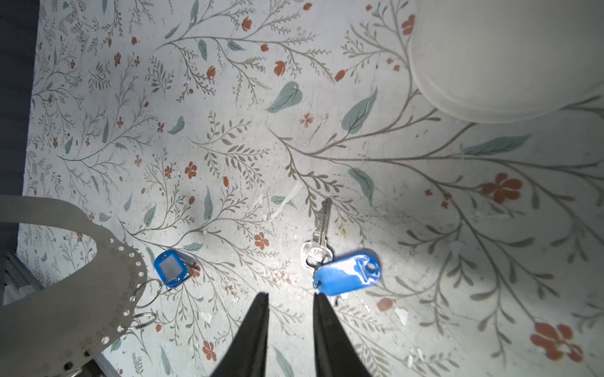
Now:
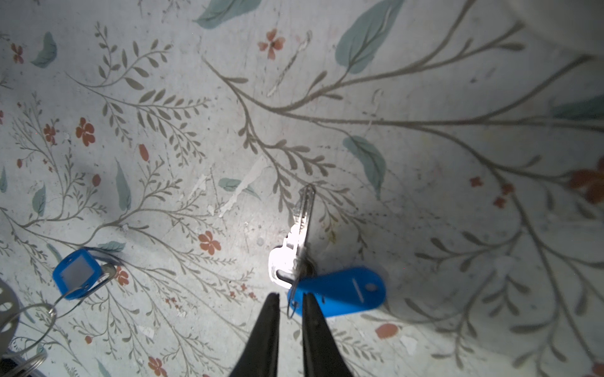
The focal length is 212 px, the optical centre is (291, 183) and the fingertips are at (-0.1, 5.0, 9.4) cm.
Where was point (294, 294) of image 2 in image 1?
[317, 275]
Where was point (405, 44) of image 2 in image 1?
[378, 118]
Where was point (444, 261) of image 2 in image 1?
[417, 247]
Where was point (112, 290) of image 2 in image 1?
[186, 282]
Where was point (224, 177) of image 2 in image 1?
[275, 195]
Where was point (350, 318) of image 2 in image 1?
[358, 295]
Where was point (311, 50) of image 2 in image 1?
[328, 122]
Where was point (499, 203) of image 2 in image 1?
[444, 205]
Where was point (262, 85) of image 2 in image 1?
[300, 141]
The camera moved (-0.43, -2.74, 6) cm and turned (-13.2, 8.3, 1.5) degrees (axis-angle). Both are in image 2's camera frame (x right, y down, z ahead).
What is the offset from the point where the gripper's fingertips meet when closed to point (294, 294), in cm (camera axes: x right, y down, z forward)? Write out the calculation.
In image 1: (317, 275)
Lens distortion: small
With the camera's turn undone = (317, 275) rotated by (13.2, -8.3, -1.5) degrees = (287, 221)
Parallax in y = 221 - 294 = -73 px
Pixels from centre = 221 - 183 = 38 px
Depth = (focal length * move down - pixels from centre * move ahead) / parallax = (212 * (-2.74) - 38 * 6) / (-73) = (-580.88 - 228) / (-73) = -808.88 / (-73) = 11.1 cm
Right of the camera: about 0.2 cm
Down from the camera: about 5.5 cm
Offset = (right, down, depth) - fingertips = (0.2, 5.5, 11.1) - (-0.1, 5.0, 9.4) = (0.3, 0.5, 1.7) cm
Would the fingertips close on that exact spot? maybe
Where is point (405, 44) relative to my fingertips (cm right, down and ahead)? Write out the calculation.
In image 1: (378, 118)
Lens distortion: small
With the camera's turn undone = (378, 118) rotated by (13.2, -8.3, -1.5) degrees = (348, 62)
Parallax in x = 348 - 405 = -57 px
Pixels from centre = 348 - 291 = 57 px
Depth = (focal length * move right - pixels from centre * move ahead) / parallax = (212 * (-0.43) - 57 * 6) / (-57) = (-91.16 - 342) / (-57) = -433.16 / (-57) = 7.6 cm
Right of the camera: about 4.1 cm
Down from the camera: about -4.7 cm
Offset = (right, down, depth) - fingertips = (4.1, -4.7, 7.6) - (-0.1, 5.0, 9.4) = (4.2, -9.7, -1.8) cm
Would the fingertips close on that exact spot? no
